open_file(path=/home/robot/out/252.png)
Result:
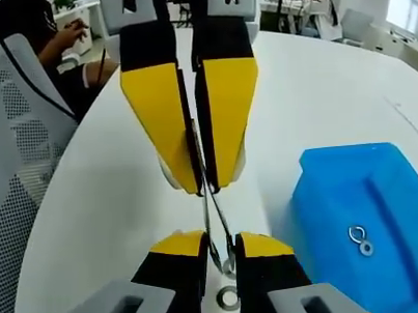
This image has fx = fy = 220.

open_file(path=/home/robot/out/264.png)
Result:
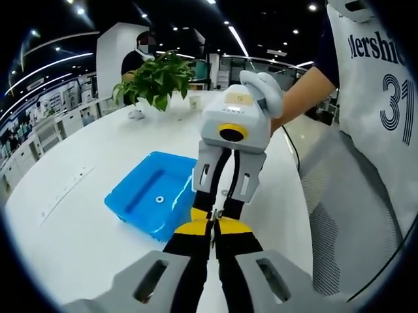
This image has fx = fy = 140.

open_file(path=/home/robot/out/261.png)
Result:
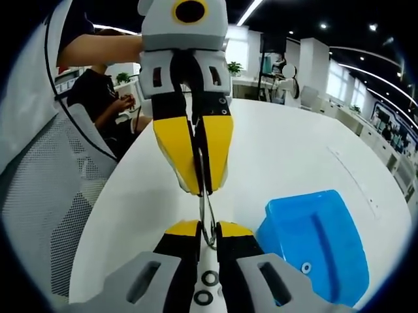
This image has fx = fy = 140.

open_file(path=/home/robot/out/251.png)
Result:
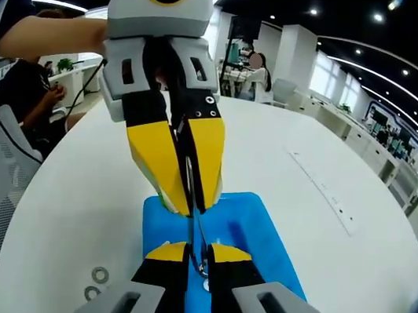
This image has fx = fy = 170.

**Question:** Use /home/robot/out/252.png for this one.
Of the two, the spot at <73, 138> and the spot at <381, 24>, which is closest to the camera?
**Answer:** the spot at <73, 138>

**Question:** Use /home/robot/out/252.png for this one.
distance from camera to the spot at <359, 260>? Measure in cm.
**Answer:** Depth: 13.8 cm.

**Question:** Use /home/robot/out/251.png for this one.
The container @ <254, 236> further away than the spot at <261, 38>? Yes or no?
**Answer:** No.

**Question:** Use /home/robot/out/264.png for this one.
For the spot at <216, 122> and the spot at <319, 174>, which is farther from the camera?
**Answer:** That would be the spot at <319, 174>.

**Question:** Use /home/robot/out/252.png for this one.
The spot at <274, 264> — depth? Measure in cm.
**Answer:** 7.7 cm, roughly.

